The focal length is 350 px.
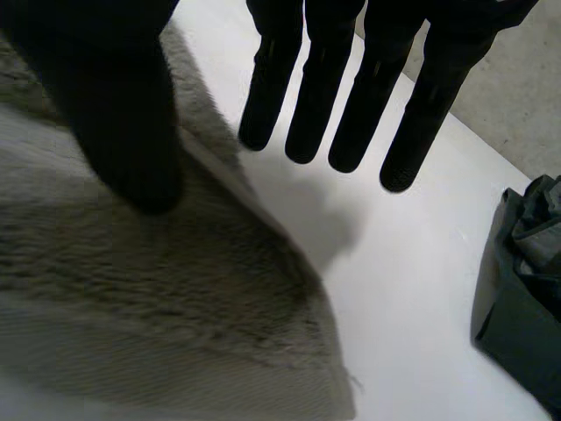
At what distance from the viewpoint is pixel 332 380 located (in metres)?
0.12

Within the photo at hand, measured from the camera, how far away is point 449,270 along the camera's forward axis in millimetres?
211

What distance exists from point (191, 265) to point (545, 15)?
0.58 metres

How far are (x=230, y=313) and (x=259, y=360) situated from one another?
18 millimetres

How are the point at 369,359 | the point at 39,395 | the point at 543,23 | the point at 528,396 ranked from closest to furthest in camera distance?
the point at 39,395 < the point at 369,359 < the point at 528,396 < the point at 543,23

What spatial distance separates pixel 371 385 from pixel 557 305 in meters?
0.13

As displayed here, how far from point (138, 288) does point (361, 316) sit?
94 mm

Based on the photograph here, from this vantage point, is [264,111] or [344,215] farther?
[344,215]

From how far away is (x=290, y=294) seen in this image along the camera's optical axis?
0.446ft

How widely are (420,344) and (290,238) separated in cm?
7.6

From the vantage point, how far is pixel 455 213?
27.4 cm

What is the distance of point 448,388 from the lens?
0.15 metres

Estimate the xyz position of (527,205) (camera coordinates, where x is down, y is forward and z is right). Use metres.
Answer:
(-0.002, 0.286, 0.209)

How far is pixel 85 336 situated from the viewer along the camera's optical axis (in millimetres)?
88

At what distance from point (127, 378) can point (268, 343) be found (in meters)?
0.04

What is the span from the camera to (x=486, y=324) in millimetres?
176

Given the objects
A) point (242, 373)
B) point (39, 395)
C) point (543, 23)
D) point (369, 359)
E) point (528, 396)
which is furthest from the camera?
point (543, 23)

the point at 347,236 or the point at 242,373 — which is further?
the point at 347,236

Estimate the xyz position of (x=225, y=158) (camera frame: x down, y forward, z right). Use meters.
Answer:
(-0.024, 0.172, -0.026)

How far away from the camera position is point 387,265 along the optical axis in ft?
0.60

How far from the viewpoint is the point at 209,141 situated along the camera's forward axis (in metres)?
0.17

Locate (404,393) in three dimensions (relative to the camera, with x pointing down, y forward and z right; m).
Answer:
(0.073, 0.134, 0.050)
